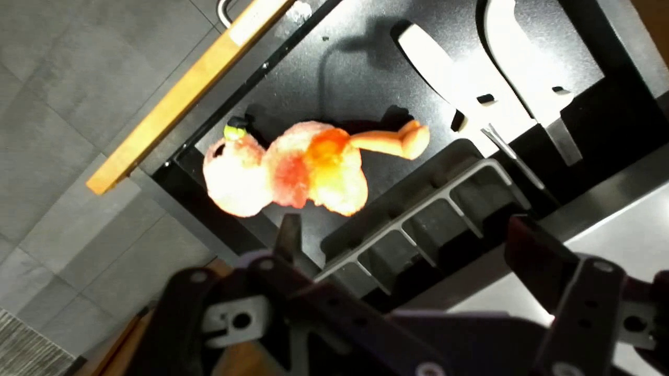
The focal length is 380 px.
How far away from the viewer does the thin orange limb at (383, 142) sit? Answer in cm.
about 38.3 cm

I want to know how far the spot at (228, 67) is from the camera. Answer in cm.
about 36.6 cm

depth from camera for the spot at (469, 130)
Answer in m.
about 0.413 m

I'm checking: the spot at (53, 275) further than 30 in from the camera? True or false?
true

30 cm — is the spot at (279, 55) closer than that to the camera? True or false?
false

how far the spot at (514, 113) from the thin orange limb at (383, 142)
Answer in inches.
about 5.7 in

